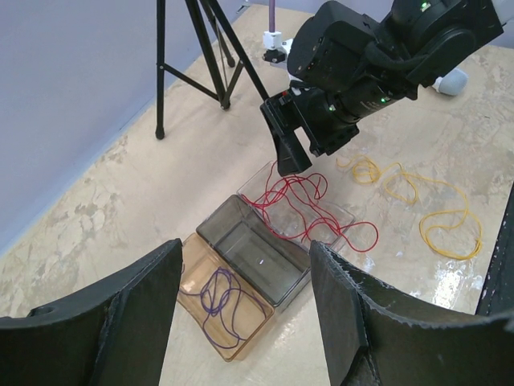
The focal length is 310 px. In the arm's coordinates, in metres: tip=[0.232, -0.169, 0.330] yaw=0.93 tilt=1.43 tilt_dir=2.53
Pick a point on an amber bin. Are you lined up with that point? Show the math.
Amber bin: at (202, 260)
Where the gripper would land if it went straight down: (297, 345)
Offset right in the image ~ -0.142 m
Offset up in the image ~ 0.125 m
Image right, in the arm's axes = (cos(yaw), sin(yaw)) = (cos(0.93), sin(0.93)) = (0.598, 0.802)
Image up, in the arm's axes = (-sin(yaw), cos(yaw)) = (-0.802, 0.598)
Move = offset right * image right + offset up * image up = -0.142 * (0.598, 0.802) + 0.125 * (-0.802, 0.598) = (-0.185, -0.039) m
Target = tip + move = (0.232, -0.169) + (-0.185, -0.039) = (0.047, -0.208) m
Length of the move = sqrt((-0.185)**2 + (-0.039)**2) = 0.189 m
Lined up (within 0.02 m)? 0.189 >= 0.02, so no
